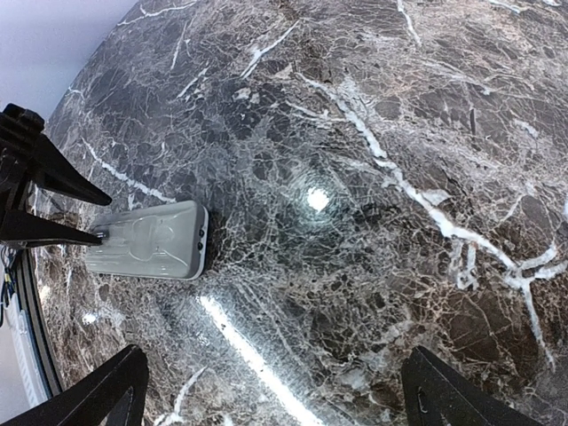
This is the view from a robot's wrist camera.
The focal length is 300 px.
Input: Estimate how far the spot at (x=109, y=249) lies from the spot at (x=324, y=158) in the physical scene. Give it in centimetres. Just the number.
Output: 16.6
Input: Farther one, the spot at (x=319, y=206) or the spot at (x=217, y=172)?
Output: spot at (x=217, y=172)
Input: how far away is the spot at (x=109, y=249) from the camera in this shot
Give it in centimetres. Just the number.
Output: 20.3
